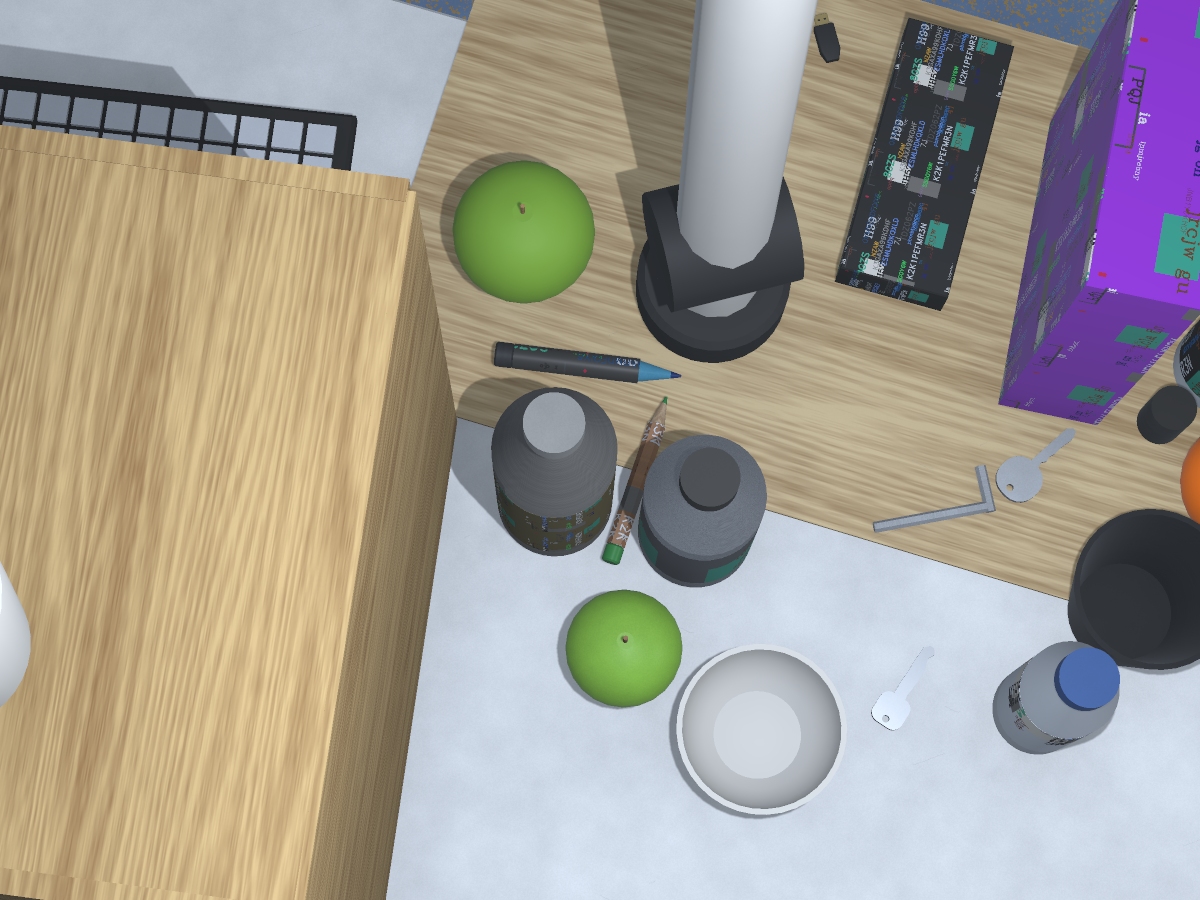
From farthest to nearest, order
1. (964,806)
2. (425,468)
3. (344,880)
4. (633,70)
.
(633,70)
(964,806)
(425,468)
(344,880)

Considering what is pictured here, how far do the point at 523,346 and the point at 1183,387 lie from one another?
1.210 feet

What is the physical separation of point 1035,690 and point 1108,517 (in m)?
0.163

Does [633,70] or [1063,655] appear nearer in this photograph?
[1063,655]

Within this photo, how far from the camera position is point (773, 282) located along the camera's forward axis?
4.226 feet

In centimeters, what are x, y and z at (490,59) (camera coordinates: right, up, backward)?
(-6.3, 22.5, -142.5)

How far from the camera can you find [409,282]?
1.009 metres

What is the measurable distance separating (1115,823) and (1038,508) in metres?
0.176

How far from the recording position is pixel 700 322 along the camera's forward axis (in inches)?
53.43

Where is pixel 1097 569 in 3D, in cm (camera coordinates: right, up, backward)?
(27.3, -6.6, -136.2)

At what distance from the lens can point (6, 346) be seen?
971 millimetres

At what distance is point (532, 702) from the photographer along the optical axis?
134.8 centimetres

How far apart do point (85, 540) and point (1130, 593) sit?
25.07 inches

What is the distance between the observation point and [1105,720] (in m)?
1.250

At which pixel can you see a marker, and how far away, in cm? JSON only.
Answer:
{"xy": [577, 363], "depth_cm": 137.3}

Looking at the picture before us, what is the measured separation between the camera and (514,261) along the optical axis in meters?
1.332

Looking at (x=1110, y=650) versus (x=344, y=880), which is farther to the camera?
(x=1110, y=650)

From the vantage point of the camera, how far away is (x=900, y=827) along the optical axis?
1.336m
